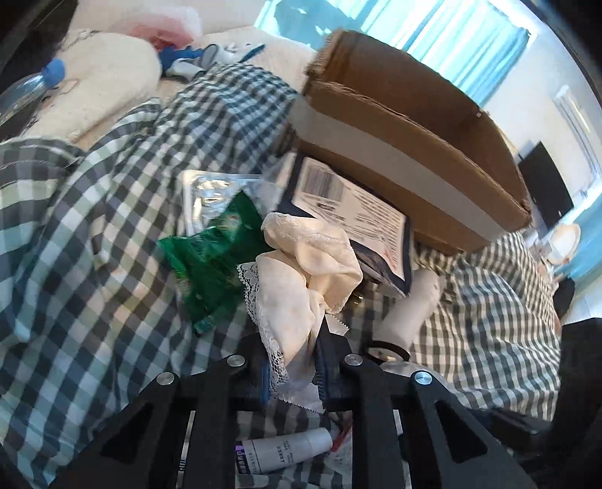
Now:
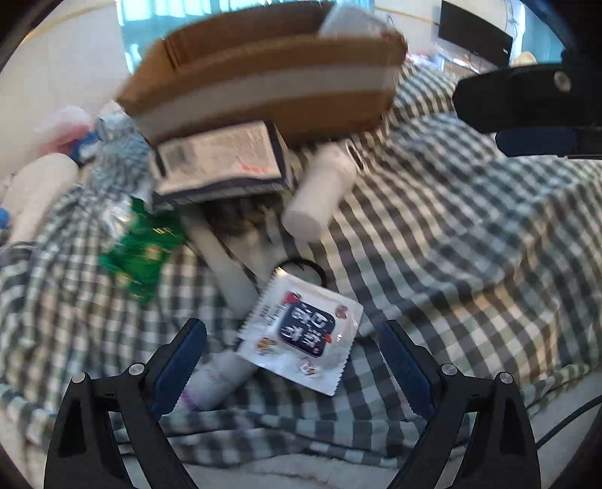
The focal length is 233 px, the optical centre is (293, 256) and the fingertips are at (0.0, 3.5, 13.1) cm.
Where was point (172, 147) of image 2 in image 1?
[321, 170]
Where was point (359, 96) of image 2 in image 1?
[468, 236]
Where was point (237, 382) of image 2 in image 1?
[299, 458]
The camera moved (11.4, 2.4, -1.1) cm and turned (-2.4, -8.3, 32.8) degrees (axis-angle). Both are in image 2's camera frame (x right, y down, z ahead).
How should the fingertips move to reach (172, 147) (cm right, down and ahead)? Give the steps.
Same point in image 1: (321, 170)
Lens distortion: too large to triangulate
Estimated depth ≈ 17.0 cm
Right of the camera ≈ -10.7 cm
Down from the camera ≈ -9.7 cm
Offset = (right, down, depth) - fingertips = (-10.7, -9.7, 17.0) - (0.0, 3.5, 13.1) = (-10.7, -13.2, 3.9) cm
Would the fingertips close on that exact spot? no
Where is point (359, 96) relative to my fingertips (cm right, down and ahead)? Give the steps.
Same point in image 1: (468, 236)
Lens distortion: too large to triangulate
Estimated depth ≈ 18.7 cm
Right of the camera ≈ 6.6 cm
Down from the camera ≈ -16.1 cm
Offset = (right, down, depth) - fingertips = (6.6, -16.1, 18.7) - (0.0, 3.5, 13.1) = (6.6, -19.6, 5.6) cm
Would the fingertips close on that exact spot? no
